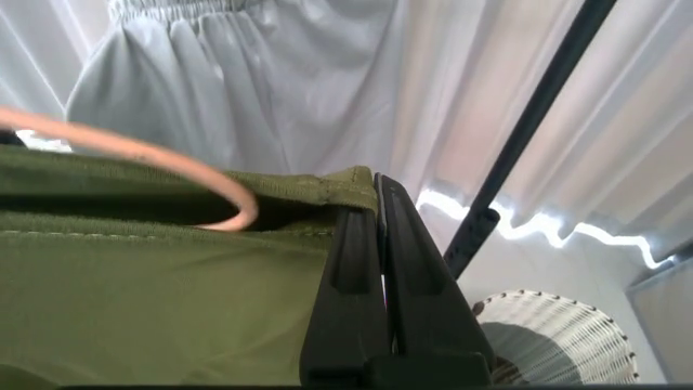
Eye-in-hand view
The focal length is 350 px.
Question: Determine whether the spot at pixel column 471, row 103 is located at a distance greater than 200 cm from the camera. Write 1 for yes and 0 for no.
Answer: 0

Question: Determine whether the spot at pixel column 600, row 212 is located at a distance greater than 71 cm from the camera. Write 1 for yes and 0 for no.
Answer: 1

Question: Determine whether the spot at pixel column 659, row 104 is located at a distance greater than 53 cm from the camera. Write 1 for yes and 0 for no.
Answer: 1

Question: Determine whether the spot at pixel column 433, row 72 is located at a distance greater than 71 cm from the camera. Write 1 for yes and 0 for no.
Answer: 1

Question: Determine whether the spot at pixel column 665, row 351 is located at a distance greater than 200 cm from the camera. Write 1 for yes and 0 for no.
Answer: 0

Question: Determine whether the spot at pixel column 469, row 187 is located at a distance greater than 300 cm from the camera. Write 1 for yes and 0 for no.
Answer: 0

